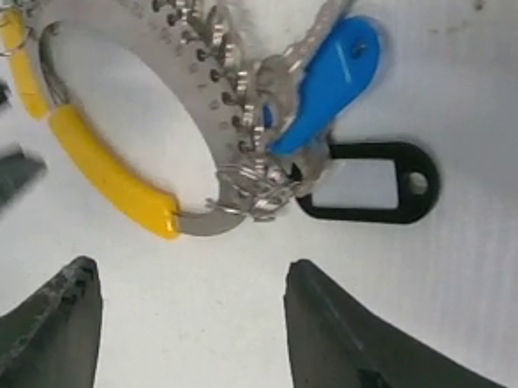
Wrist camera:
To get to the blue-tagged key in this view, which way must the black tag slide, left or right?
Left
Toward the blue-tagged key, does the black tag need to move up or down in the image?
Up
